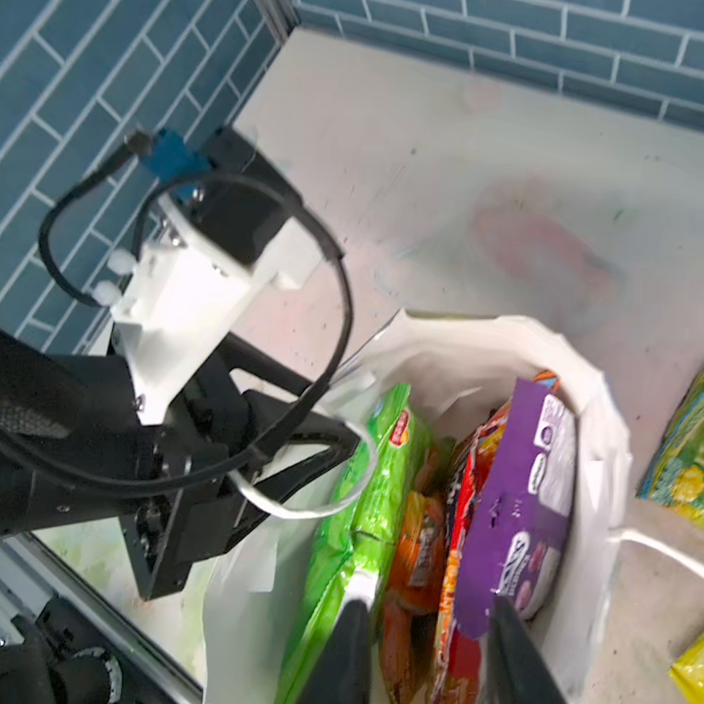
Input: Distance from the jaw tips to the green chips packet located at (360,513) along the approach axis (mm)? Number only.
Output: 159
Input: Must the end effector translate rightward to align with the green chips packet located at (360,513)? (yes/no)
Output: no
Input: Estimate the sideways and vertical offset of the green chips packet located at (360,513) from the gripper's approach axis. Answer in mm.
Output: left: 35, down: 134
